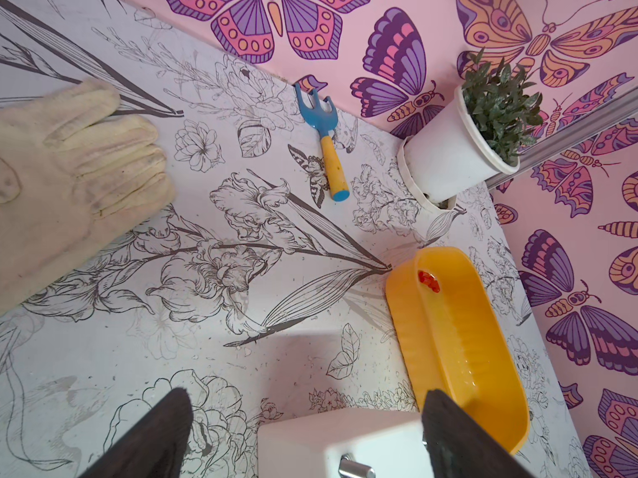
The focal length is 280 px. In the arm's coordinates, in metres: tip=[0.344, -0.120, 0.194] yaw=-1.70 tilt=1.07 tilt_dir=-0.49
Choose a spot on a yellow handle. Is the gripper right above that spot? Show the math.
Yellow handle: pixel (338, 183)
Spot straight below the gripper: (190, 407)
Error right in the picture ≈ 0.146 m
Error up in the picture ≈ 0.261 m
Picture right, in the arm's axes = (cos(yaw), sin(yaw)) = (cos(-1.70), sin(-1.70)) = (-0.129, -0.992)
Picture up, in the arm's axes = (-sin(yaw), cos(yaw)) = (0.992, -0.129)
Move = error right × picture right + error up × picture up = 0.146 × (-0.129, -0.992) + 0.261 × (0.992, -0.129) = (0.240, -0.179) m
New position = tip + move = (0.344, -0.120) + (0.240, -0.179) = (0.584, -0.299) m
Distance to move = √(0.240² + (-0.179)²) = 0.299 m
Lined up (within 0.02 m)? 0.299 ≥ 0.02, so no
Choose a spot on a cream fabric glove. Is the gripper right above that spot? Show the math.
Cream fabric glove: pixel (39, 181)
Spot straight below the gripper: (190, 407)
Error right in the picture ≈ -0.144 m
Error up in the picture ≈ 0.149 m
Picture right, in the arm's axes = (cos(yaw), sin(yaw)) = (cos(-1.70), sin(-1.70)) = (-0.129, -0.992)
Picture up, in the arm's axes = (-sin(yaw), cos(yaw)) = (0.992, -0.129)
Move = error right × picture right + error up × picture up = -0.144 × (-0.129, -0.992) + 0.149 × (0.992, -0.129) = (0.166, 0.124) m
New position = tip + move = (0.344, -0.120) + (0.166, 0.124) = (0.510, 0.004) m
Distance to move = √(0.166² + 0.124²) = 0.207 m
Lined up (within 0.02 m)? 0.207 ≥ 0.02, so no
